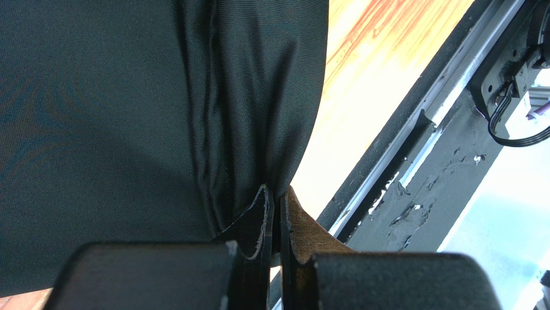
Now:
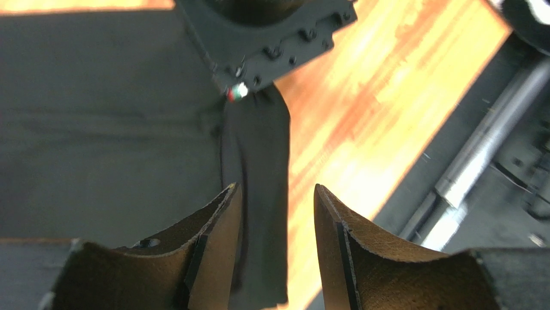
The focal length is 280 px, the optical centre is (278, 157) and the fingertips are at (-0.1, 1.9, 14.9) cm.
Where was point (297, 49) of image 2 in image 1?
out of view
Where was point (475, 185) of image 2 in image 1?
[452, 108]
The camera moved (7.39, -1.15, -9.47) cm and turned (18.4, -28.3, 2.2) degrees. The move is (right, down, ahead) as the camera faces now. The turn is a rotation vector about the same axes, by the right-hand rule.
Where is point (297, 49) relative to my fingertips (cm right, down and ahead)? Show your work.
Same point in image 1: out of view, so can't triangulate
Depth by eye ≈ 14.0 cm
Right of the camera = (x - centre x) × depth / focal length = (297 - 278) × 14.0 / 280 = 0.9 cm
Down from the camera = (y - centre y) × depth / focal length = (49 - 157) × 14.0 / 280 = -5.4 cm
Offset = (right, down, depth) - fingertips = (0.9, -5.4, 14.0) - (-0.1, 1.9, 14.9) = (1.0, -7.3, -0.9) cm
Would the fingertips close on that exact spot? no
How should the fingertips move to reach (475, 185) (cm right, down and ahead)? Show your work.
Same point in image 1: (452, 108)
Lens distortion: small
Without the rotation = (452, 108) rotated by (-18.4, 28.3, -2.2) degrees = (757, 184)
Disparity in x = 757 - 475 = 282 px
Pixels from centre = 757 - 278 = 479 px
Depth = (focal length × move right - pixels from centre × move ahead) / disparity = (280 × 7.39 - 479 × (-9.47)) / 282 = (2069.2 - (-4536.13)) / 282 = 6605.33 / 282 = 23.4 cm
Right of the camera ≈ 16.7 cm
Down from the camera ≈ 2.4 cm
Offset = (right, down, depth) - fingertips = (16.7, 2.4, 23.4) - (-0.1, 1.9, 14.9) = (16.8, 0.5, 8.5) cm
Would the fingertips close on that exact spot? no
